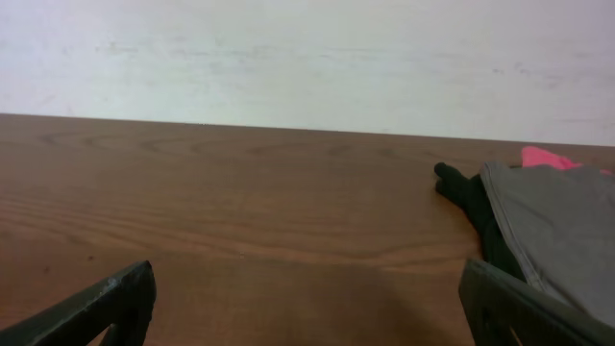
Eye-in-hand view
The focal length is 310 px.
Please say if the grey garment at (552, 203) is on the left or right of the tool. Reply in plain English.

With the gripper as reference, the grey garment sits to the right.

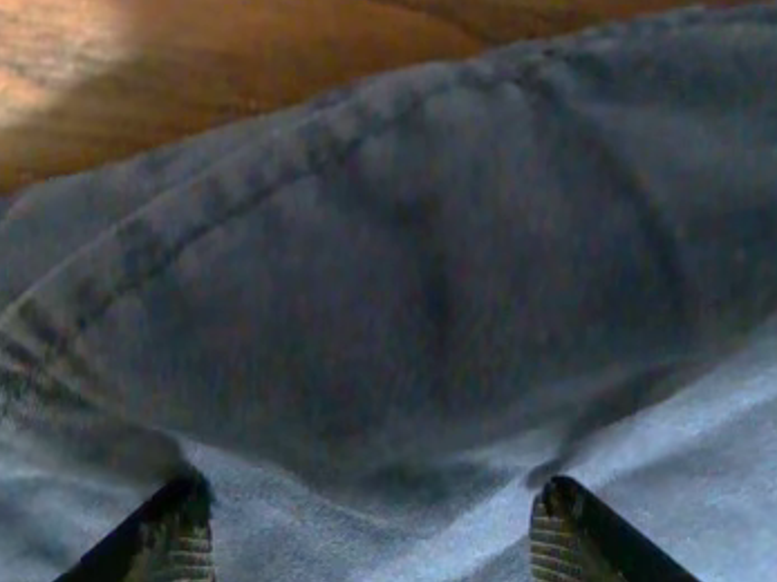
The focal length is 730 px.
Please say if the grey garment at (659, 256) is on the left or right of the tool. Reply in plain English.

With the gripper as reference, the grey garment at (659, 256) sits to the right.

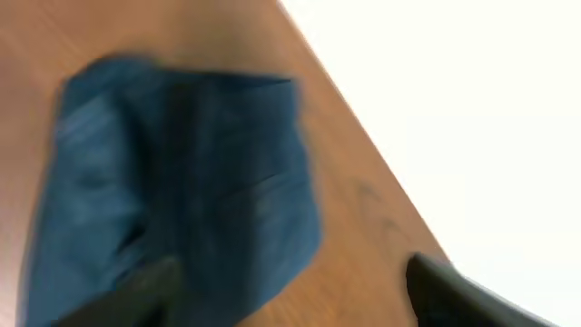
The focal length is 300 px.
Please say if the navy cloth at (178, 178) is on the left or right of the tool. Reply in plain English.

With the gripper as reference, the navy cloth sits to the left.

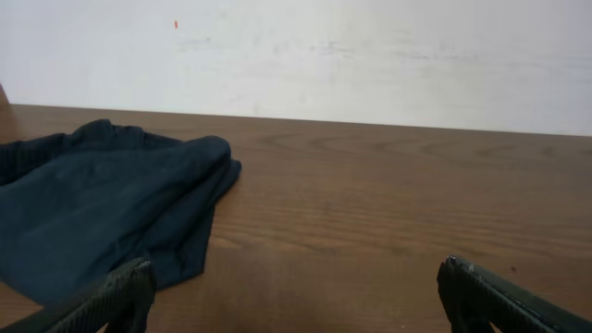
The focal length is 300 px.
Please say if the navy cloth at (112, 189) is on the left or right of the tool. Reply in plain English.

With the gripper as reference, the navy cloth sits to the left.

